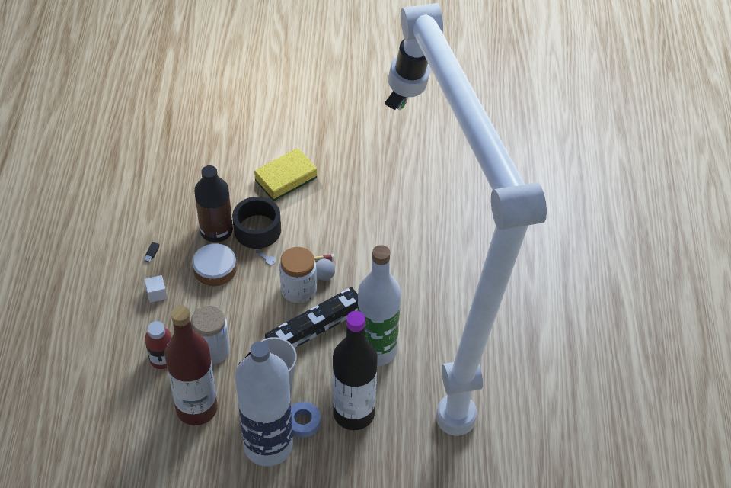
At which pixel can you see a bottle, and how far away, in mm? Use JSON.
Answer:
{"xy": [190, 371], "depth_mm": 2132}

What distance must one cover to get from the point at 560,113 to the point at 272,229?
71.2 cm

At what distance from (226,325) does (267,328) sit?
12.5cm

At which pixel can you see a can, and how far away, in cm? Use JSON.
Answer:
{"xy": [214, 264], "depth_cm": 245.0}

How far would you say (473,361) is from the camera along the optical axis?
6.754 feet

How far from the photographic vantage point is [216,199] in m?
2.429

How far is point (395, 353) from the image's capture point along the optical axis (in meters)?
2.363

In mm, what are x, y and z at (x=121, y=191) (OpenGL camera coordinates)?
(-503, 107, -2604)

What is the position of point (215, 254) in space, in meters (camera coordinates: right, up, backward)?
(-0.293, -0.020, -2.466)

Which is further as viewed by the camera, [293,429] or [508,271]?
[293,429]

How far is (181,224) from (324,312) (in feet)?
1.256

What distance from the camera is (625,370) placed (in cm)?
236.1

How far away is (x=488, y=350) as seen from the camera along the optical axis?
2.383 metres

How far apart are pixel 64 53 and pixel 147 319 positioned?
2.505 ft

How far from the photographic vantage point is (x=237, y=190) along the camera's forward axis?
261.2cm

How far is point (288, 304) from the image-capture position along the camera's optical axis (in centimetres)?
243.9

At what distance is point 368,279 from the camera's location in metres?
2.200

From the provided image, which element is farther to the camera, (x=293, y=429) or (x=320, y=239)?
(x=320, y=239)

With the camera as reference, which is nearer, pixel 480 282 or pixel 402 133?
pixel 480 282
